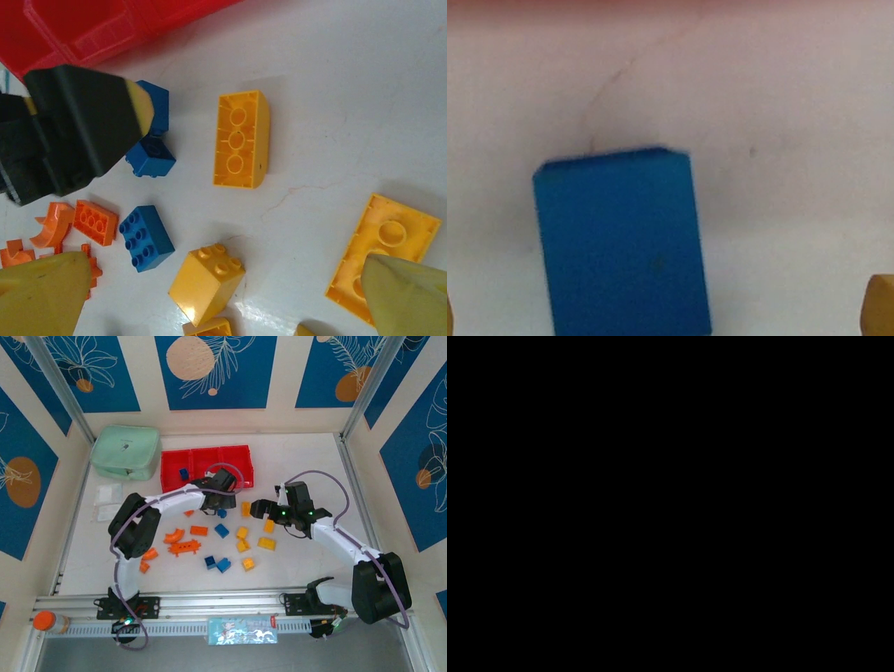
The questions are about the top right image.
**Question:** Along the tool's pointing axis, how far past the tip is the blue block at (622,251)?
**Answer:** Around 0.9cm.

